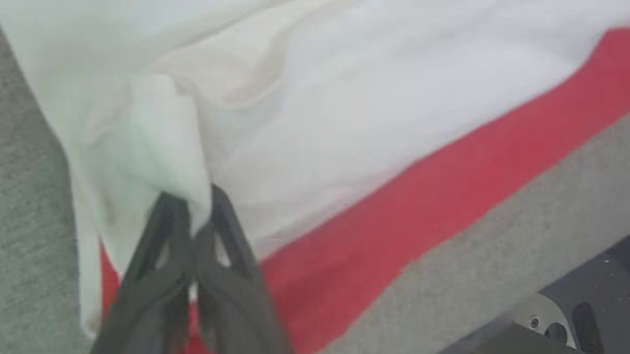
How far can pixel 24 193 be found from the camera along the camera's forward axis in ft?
0.33

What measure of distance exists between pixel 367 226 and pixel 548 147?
0.06m

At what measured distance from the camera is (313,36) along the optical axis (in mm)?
115

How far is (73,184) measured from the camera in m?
0.10

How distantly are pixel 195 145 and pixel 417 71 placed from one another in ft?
0.20

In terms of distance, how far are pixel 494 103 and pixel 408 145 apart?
0.03 meters

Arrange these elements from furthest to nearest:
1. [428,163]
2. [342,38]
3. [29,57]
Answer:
1. [428,163]
2. [342,38]
3. [29,57]

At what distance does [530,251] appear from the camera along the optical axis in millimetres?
185

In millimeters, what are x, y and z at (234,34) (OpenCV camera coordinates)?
(-18, -32, 111)

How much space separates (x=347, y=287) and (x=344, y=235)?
1.6cm

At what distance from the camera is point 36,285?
0.10 meters

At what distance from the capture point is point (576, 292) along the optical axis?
46.6 centimetres

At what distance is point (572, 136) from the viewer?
0.558ft

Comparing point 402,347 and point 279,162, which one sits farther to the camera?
point 402,347

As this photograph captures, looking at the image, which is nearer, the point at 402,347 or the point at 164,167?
the point at 164,167

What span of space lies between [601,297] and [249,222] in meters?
0.44

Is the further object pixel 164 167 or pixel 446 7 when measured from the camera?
pixel 446 7

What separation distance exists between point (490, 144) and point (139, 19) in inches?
4.07

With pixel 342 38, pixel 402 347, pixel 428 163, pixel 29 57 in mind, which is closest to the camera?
pixel 29 57

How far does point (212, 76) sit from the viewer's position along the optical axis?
110mm

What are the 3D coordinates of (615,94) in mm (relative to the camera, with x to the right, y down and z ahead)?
(90, -26, 171)

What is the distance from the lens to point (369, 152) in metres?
0.13

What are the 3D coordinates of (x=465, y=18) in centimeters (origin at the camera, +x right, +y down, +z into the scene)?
(3.6, -3.9, 13.1)
